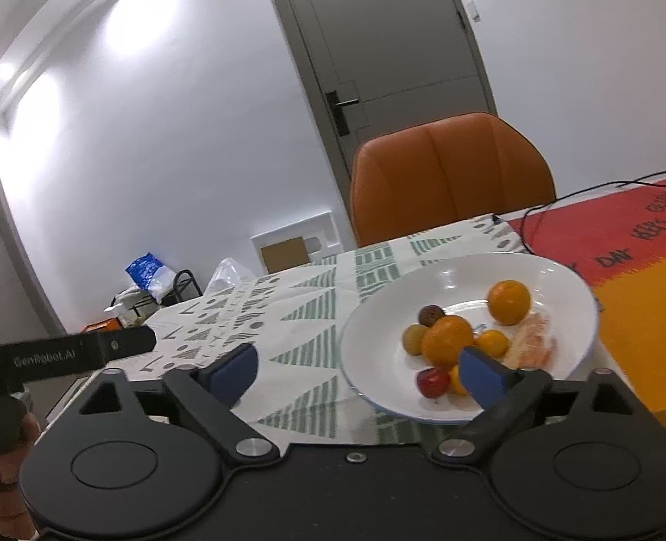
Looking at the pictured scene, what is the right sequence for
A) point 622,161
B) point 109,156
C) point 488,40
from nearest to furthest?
point 622,161, point 488,40, point 109,156

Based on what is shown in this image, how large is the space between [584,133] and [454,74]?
82.1cm

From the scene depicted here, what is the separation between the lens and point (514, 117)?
1277 millimetres

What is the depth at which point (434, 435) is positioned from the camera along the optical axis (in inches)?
8.02

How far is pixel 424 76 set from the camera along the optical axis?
142.7cm

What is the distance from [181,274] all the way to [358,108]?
4.364ft

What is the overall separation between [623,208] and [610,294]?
22.9 centimetres

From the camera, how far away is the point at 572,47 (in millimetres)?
654

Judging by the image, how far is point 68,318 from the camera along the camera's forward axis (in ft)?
7.20

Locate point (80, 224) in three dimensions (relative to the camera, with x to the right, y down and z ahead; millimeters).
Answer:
(-1757, -308, 1907)

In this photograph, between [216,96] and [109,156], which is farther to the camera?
[109,156]

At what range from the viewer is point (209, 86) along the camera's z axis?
153.1cm

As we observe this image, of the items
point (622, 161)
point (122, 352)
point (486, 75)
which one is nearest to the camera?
point (122, 352)

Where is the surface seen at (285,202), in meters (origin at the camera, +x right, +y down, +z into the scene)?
(-0.248, -0.351, 1.747)

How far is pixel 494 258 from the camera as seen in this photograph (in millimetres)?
307

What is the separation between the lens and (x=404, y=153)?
74.4cm

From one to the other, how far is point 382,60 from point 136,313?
2101 millimetres

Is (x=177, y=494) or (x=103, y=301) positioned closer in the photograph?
(x=177, y=494)

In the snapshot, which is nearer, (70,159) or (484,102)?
(484,102)

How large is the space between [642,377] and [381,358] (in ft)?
0.69

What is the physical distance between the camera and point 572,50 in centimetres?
66.5

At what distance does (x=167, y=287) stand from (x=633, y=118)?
7.093 ft

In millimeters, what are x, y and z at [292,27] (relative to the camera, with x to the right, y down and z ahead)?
(-218, -1187, 1380)
